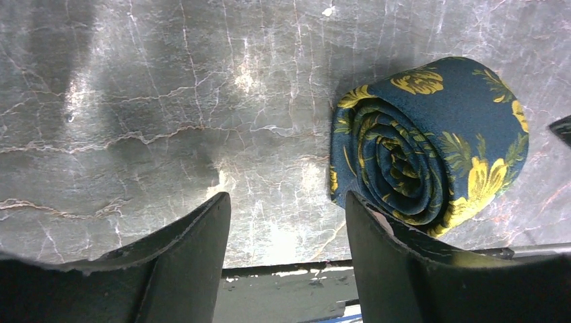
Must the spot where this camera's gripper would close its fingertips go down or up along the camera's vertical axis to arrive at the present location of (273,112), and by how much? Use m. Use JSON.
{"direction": "up", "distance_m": 0.045}

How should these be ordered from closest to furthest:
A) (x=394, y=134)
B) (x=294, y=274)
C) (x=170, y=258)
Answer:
1. (x=170, y=258)
2. (x=394, y=134)
3. (x=294, y=274)

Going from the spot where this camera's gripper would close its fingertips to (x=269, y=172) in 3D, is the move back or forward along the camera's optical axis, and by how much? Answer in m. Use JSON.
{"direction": "forward", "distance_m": 0.020}

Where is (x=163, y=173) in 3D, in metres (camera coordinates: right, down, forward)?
(-0.062, 0.005, 0.143)

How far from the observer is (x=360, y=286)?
118mm

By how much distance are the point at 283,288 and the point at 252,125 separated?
0.431ft

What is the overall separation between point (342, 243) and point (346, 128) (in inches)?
3.93

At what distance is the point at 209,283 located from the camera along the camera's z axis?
0.111m

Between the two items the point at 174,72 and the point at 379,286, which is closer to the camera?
the point at 379,286

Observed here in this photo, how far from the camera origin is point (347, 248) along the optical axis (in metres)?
0.230

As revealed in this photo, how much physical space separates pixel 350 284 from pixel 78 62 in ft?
0.800

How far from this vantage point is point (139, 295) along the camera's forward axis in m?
0.060

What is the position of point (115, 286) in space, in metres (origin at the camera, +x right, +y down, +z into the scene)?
(-0.032, 0.023, 0.052)

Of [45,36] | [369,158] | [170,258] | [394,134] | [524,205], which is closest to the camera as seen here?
[170,258]

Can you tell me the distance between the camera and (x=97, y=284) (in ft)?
0.157

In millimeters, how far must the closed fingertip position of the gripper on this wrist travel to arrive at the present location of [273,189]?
28

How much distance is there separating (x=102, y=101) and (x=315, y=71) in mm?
101

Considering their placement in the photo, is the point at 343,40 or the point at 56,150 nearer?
the point at 56,150

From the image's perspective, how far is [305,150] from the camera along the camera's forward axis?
0.174 metres

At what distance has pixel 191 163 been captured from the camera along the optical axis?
0.147 metres

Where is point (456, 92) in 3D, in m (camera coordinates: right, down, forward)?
(0.073, -0.031, 0.127)

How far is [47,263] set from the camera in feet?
0.451

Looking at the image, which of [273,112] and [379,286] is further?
[273,112]

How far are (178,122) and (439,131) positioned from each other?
114 millimetres

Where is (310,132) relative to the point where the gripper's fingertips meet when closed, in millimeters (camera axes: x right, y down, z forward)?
(14, -36, 21)

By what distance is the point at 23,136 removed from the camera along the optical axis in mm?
114

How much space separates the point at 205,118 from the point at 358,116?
0.079m
